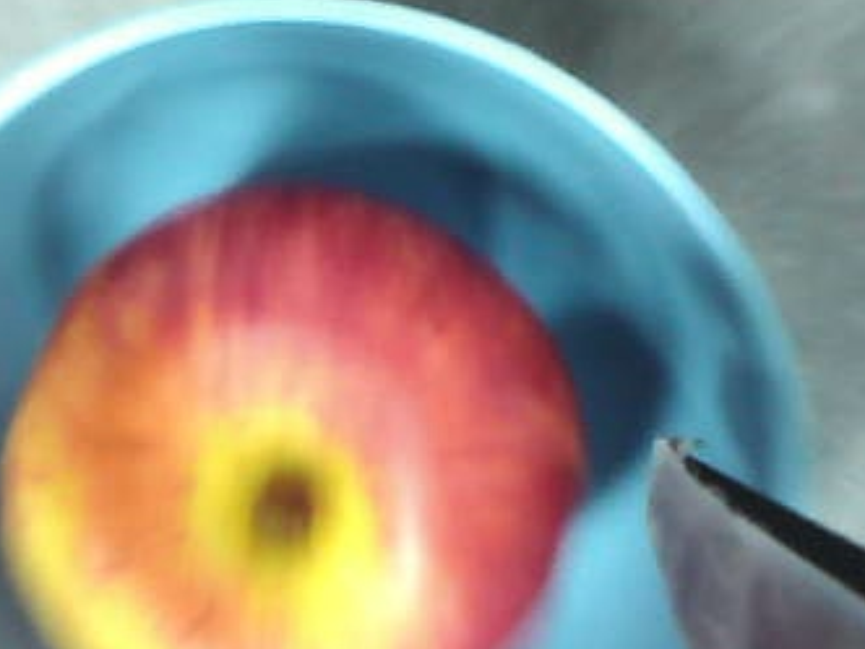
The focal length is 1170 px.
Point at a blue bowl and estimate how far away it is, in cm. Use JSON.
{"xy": [162, 110], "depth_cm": 16.9}
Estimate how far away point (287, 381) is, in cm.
13.8
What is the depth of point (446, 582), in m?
0.144
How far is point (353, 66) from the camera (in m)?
0.155
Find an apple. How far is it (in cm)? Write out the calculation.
Position in the image: (295, 470)
Opposite edges: (30, 382), (549, 576)
Size in the image = √((549 - 30)² + (576 - 382)²) = 554 px
Real size ≈ 7.1 cm
Depth = focal length × real size / size in the image = 1170 × 7.1 / 554 = 15.0 cm
